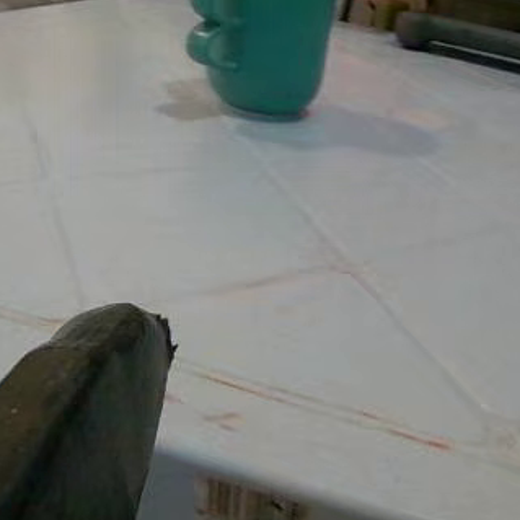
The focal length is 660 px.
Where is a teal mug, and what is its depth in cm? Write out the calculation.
Pixel: (269, 25)
Edge pixels: (199, 16), (327, 42)
Apparent size = sqrt((327 - 199)^2 + (42 - 16)^2) = 131 px
Actual size: about 7.9 cm
Depth = focal length * actual size / apparent size = 660 * 7.9 / 131 = 39.8 cm
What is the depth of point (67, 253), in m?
0.25
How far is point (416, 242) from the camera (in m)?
0.32
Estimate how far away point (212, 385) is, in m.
0.21
